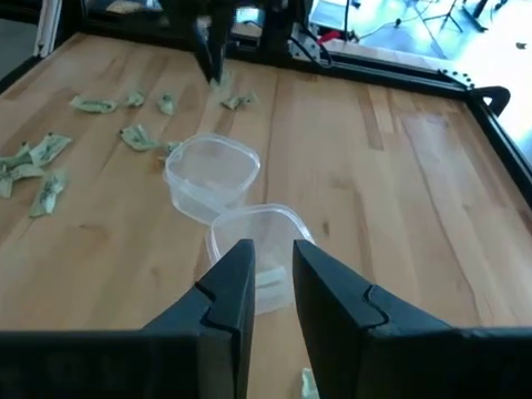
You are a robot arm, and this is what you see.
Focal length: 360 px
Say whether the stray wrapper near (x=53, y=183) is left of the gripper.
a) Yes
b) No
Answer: a)
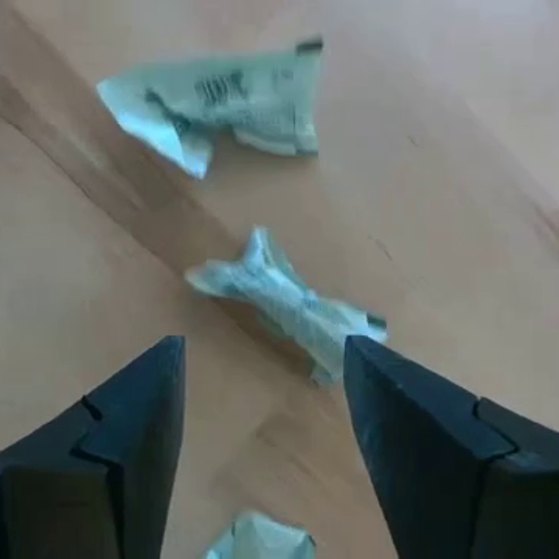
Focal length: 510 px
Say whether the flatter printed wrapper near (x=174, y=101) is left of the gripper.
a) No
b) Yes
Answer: b)
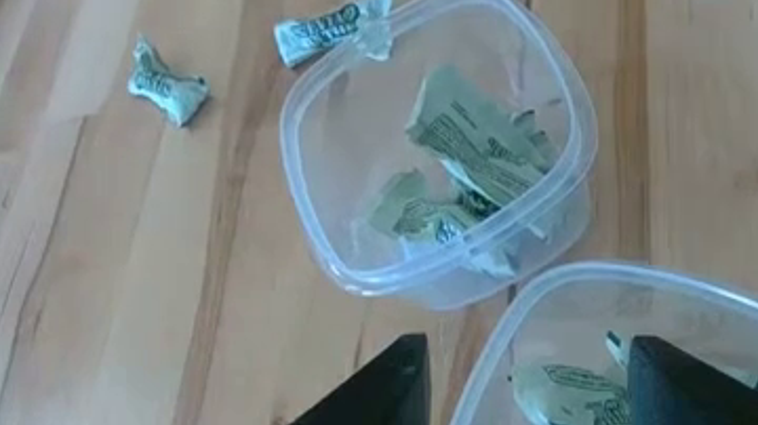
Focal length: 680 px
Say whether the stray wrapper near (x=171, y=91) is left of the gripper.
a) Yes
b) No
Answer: a)
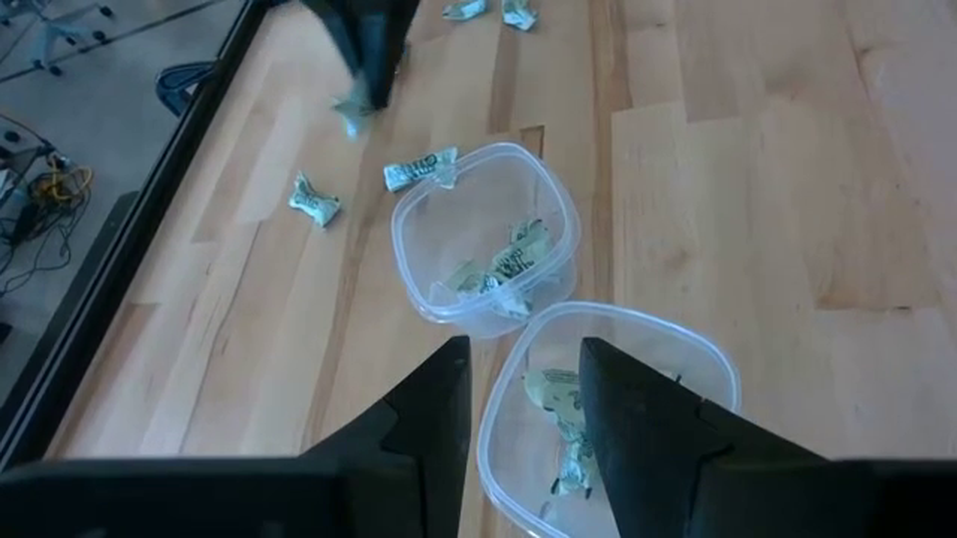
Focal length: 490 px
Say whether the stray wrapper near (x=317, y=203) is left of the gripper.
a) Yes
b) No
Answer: a)
